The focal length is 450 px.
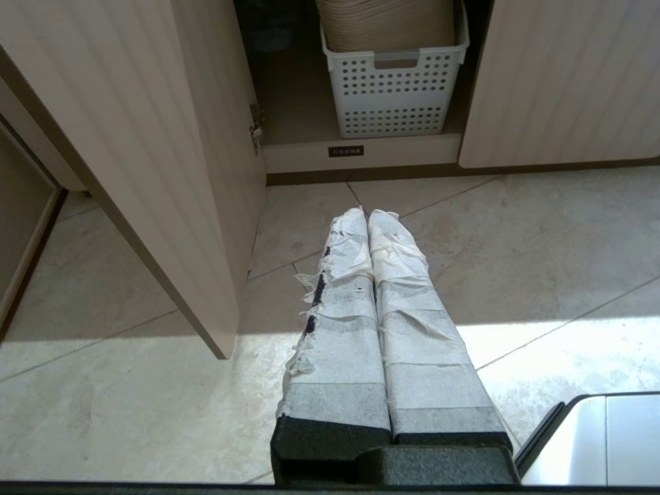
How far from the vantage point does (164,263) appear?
492 millimetres

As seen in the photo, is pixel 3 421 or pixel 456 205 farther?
pixel 456 205

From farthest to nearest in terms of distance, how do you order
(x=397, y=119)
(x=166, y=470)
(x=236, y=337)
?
1. (x=397, y=119)
2. (x=236, y=337)
3. (x=166, y=470)

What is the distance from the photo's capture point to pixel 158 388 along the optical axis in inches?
29.33

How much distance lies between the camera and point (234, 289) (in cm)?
73.3

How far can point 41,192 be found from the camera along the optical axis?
957 millimetres

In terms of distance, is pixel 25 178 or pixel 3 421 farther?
pixel 25 178

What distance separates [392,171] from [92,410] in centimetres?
72.6

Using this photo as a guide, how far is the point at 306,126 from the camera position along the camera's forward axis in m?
0.97

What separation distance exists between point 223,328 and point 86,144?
391 millimetres

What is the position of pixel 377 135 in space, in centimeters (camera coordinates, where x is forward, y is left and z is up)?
(93.6, -9.9, 23.5)

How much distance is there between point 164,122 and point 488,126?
0.59 meters

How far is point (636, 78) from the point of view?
0.74 metres

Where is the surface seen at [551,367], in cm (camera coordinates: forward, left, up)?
(71.5, -35.8, -19.5)

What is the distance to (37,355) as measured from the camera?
792mm

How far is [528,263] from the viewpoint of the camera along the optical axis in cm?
83.2

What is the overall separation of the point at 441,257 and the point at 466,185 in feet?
0.64

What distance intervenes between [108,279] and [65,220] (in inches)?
8.52

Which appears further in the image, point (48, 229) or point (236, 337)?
point (48, 229)

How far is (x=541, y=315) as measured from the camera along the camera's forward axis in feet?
2.53

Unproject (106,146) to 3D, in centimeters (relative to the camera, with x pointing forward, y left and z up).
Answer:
(38.3, 19.4, 8.8)

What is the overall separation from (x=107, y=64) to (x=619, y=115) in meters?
0.84

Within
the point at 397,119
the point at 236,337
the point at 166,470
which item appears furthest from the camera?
the point at 397,119
